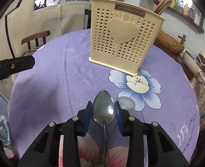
[request] Is it more than 5 cm from the camera to the metal spoon at (103,109)? Format: JSON
[reply] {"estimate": true}
[request] How far apart are the metal spoon at (103,109) and the purple flowered tablecloth at (57,81) in real space, point to point, in centimetres? Round it. Format: JSON
[reply] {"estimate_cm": 11}
[request] I'm wondering how far the cream perforated utensil holder at (123,40) is from the surface at (42,122). (in centimetres) Round it. Format: JSON
[reply] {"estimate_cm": 21}
[request] what depth is the cream perforated utensil holder at (123,40) at
(in centimetres) Round it. Format: JSON
[reply] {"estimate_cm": 14}
